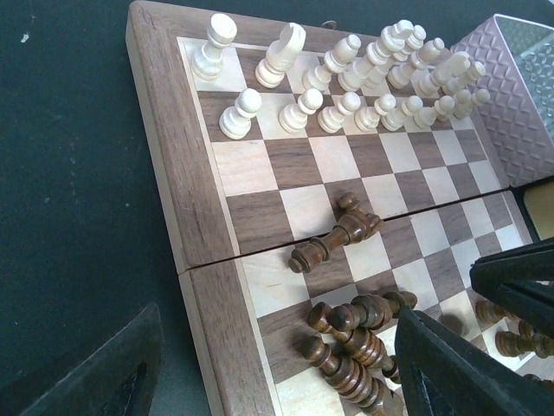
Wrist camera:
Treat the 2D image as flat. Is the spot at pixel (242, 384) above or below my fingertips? Below
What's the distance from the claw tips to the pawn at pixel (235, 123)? 4.2 in
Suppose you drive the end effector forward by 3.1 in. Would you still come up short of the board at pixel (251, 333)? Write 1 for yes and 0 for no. 0
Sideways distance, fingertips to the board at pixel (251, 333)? Left: 0.5 in
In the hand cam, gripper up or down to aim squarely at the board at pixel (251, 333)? Down
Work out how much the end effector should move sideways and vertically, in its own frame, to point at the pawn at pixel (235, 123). Left: 0.9 in, then up: 1.5 in
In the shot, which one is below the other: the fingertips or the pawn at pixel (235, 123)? The fingertips
